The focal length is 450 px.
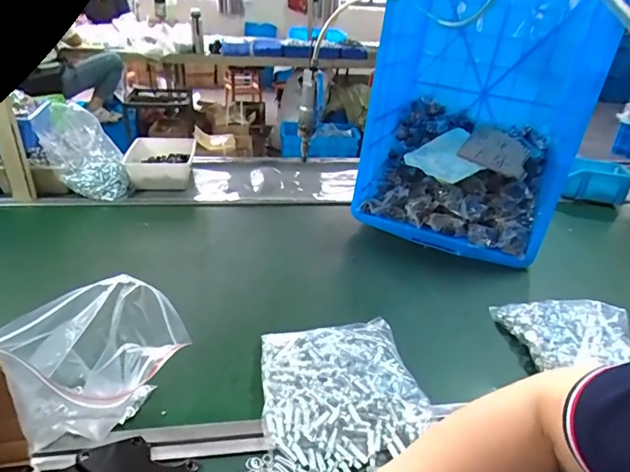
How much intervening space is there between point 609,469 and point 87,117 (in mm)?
1183

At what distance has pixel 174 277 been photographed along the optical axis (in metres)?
0.826

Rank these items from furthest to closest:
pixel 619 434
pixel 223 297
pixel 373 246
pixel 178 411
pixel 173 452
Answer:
pixel 373 246, pixel 223 297, pixel 178 411, pixel 173 452, pixel 619 434

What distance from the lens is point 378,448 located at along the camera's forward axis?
0.508 metres

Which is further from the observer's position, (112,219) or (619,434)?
(112,219)

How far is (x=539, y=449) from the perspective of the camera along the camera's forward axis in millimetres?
361

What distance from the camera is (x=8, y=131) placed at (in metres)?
0.934

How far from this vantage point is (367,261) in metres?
0.864

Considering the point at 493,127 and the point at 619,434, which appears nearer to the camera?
the point at 619,434

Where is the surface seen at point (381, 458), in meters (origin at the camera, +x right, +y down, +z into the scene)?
(0.074, 0.248, 0.498)

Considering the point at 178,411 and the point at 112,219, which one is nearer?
the point at 178,411

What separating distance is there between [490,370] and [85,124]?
1.041 meters

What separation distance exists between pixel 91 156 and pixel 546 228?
1.034 metres

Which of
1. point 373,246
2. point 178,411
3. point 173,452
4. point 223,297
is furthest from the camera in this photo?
point 373,246

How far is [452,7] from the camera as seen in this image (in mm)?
1060

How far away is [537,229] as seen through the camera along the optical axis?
3.078 ft

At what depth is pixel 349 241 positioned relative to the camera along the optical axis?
0.918 metres

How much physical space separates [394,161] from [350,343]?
0.488 metres

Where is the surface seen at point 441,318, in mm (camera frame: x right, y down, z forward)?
(227, 149, 808)

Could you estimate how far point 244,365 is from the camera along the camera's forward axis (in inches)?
24.11

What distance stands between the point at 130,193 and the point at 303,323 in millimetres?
573

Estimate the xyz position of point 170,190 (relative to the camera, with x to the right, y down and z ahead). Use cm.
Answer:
(-35.2, -11.1, 109.6)

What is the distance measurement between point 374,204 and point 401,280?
0.194m
